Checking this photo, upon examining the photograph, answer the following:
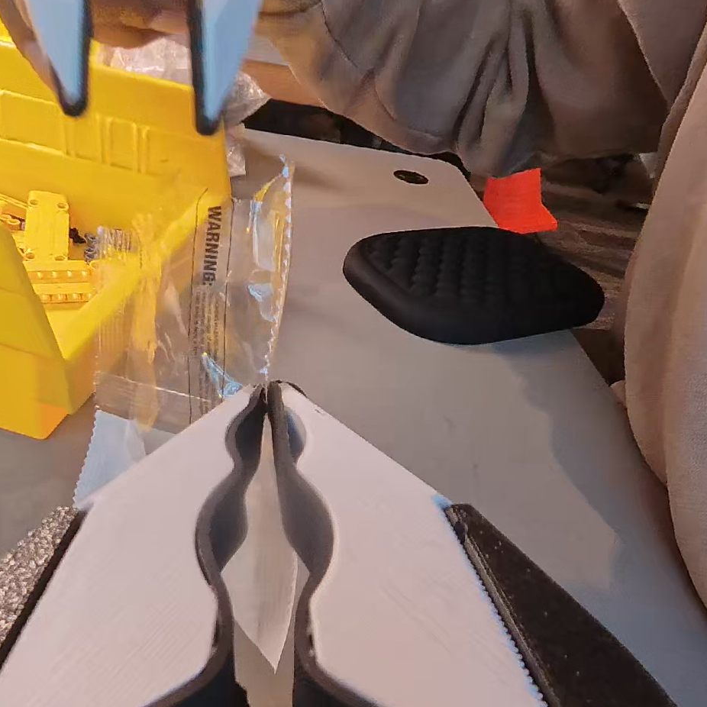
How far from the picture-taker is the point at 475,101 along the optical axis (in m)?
0.41

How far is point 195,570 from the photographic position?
0.08m

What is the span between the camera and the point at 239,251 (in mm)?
160

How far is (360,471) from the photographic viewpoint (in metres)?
0.10

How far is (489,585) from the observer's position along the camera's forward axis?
82 millimetres

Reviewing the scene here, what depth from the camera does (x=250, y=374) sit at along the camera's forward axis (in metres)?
0.15

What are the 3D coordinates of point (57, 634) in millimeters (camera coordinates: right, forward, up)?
(-37, 67, -35)

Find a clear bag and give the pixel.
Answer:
[213, 302]

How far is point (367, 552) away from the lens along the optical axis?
86 millimetres

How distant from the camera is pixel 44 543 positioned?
0.08 meters
